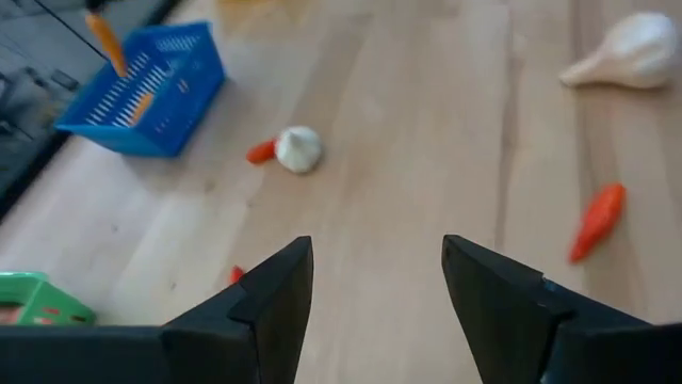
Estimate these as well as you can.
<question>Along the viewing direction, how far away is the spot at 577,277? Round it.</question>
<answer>It's roughly 20 cm from the lens.</answer>
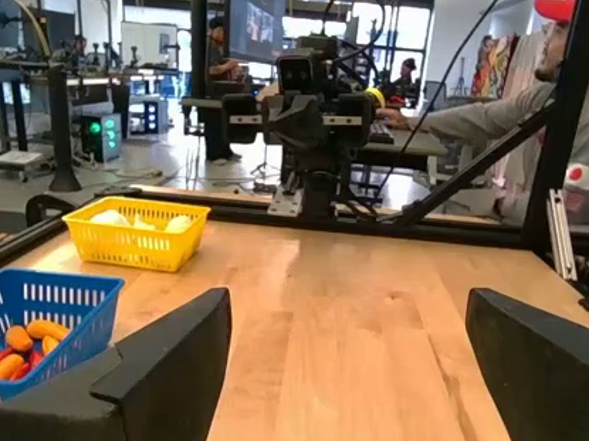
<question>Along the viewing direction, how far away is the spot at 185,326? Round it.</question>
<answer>It's roughly 8 cm from the lens.</answer>
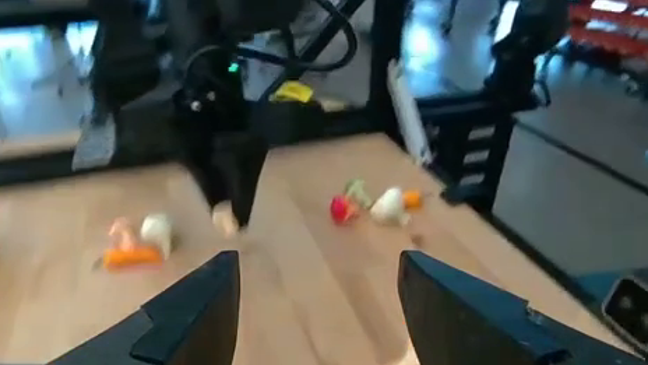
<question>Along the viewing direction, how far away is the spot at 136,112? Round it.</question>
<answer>It's roughly 32 cm from the lens.</answer>
